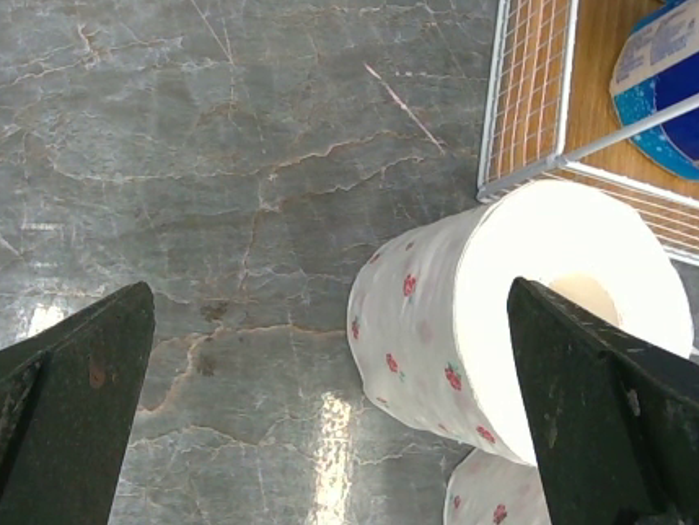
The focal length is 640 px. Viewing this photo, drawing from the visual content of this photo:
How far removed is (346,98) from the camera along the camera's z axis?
0.350 meters

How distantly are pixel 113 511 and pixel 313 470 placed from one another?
94mm

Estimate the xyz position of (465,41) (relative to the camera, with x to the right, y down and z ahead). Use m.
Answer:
(0.070, -0.133, 0.378)

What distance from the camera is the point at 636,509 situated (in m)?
0.087

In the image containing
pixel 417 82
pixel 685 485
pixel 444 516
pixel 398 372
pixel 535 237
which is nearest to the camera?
pixel 685 485

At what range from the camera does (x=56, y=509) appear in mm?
103

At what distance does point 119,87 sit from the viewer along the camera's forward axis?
0.311m

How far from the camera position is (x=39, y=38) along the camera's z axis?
0.989ft

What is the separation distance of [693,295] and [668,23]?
170 mm

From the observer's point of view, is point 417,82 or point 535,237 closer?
point 535,237

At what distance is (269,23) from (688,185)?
277mm

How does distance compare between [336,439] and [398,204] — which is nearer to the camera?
[336,439]

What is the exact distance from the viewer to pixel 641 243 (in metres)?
0.257

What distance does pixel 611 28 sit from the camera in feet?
1.307

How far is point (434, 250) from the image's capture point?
0.259m

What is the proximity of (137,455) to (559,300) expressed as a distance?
235 millimetres

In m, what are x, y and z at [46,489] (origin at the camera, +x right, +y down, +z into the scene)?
(-0.047, 0.035, 0.100)

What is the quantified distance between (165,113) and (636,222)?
22.5 centimetres

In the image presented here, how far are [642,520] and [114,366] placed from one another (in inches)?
3.74

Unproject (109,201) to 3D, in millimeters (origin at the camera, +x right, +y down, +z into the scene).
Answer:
(-116, -30, 305)

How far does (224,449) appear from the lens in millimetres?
311

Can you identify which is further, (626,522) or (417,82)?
(417,82)

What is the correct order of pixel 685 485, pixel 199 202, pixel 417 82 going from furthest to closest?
pixel 417 82
pixel 199 202
pixel 685 485
